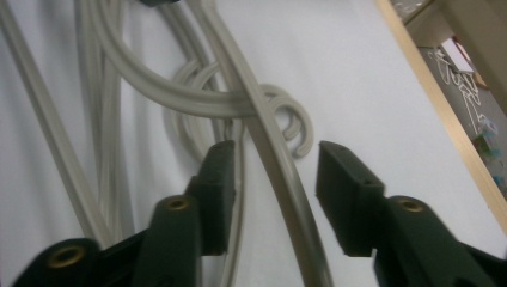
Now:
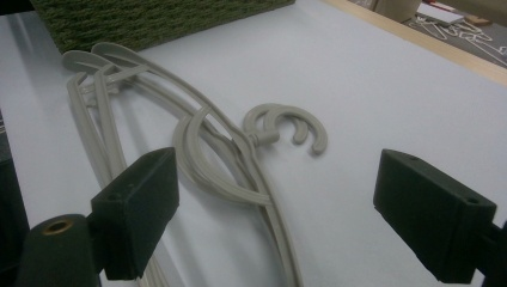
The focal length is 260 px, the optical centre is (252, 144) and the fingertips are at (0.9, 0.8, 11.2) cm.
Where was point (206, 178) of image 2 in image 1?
[190, 135]
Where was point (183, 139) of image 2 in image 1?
[185, 83]
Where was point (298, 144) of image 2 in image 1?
[286, 139]
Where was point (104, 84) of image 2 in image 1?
out of view
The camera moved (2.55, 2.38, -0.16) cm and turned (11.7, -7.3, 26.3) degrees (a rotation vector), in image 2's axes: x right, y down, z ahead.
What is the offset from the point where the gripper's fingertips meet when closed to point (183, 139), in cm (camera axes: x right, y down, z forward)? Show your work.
In image 1: (185, 83)
Lens distortion: small
Corrected for the turn = (185, 83) rotated by (-11.7, 7.3, -26.3) degrees = (212, 163)
Disparity in x = 212 - 183 = 29 px
Pixels from centre = 212 - 252 = -40 px
Depth = (focal length * move right - pixels from centre * move ahead) / disparity = (260 * 2.55 - (-40) * (-0.16)) / 29 = (663 - 6.4) / 29 = 656.6 / 29 = 22.6 cm
Right of the camera = (x - centre x) * depth / focal length = (183 - 252) * 22.6 / 260 = -6.0 cm
Down from the camera = (y - centre y) * depth / focal length = (139 - 144) * 22.6 / 260 = -0.4 cm
From the fingertips = (right, down, depth) - fingertips = (-6.0, -0.4, 22.6) - (0.9, 0.8, 11.2) = (-6.9, -1.2, 11.4) cm
Would closing now pinch that exact spot? no
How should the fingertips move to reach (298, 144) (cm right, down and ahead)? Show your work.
In image 1: (286, 139)
Lens distortion: small
Corrected for the turn = (286, 139) rotated by (-11.7, 7.3, -26.3) degrees = (326, 168)
Disparity in x = 326 - 298 = 28 px
Pixels from centre = 326 - 252 = 74 px
Depth = (focal length * move right - pixels from centre * move ahead) / disparity = (260 * 2.55 - 74 * (-0.16)) / 28 = (663 - (-11.84)) / 28 = 674.84 / 28 = 24.1 cm
Right of the camera = (x - centre x) * depth / focal length = (298 - 252) * 24.1 / 260 = 4.3 cm
Down from the camera = (y - centre y) * depth / focal length = (144 - 144) * 24.1 / 260 = 0.0 cm
From the fingertips = (right, down, depth) - fingertips = (4.3, 0.0, 24.1) - (0.9, 0.8, 11.2) = (3.4, -0.8, 12.9) cm
Would closing now pinch that exact spot? no
